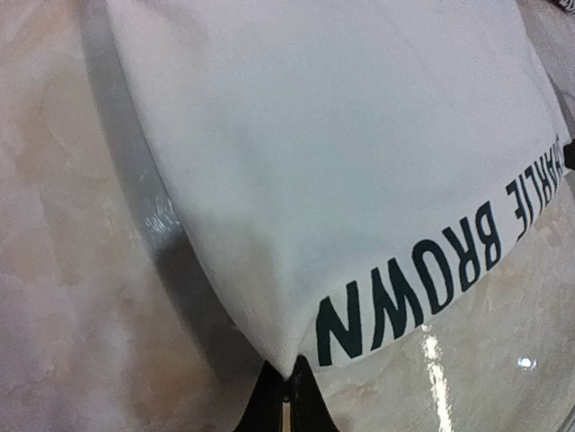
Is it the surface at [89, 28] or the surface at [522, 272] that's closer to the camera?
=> the surface at [89, 28]
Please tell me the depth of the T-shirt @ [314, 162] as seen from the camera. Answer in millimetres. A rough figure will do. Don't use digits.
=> one hundred three millimetres
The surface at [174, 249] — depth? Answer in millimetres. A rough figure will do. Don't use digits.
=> ninety-three millimetres
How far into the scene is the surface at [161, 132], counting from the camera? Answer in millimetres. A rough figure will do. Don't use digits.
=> eighty-nine millimetres
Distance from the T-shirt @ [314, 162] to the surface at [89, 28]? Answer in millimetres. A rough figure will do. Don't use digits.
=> one hundred seven millimetres
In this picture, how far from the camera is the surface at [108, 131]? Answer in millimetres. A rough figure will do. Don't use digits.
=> ninety-one millimetres
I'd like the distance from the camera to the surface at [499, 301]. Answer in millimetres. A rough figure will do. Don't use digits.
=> one hundred thirty-three millimetres
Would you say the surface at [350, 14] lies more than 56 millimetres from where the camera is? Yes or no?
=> yes
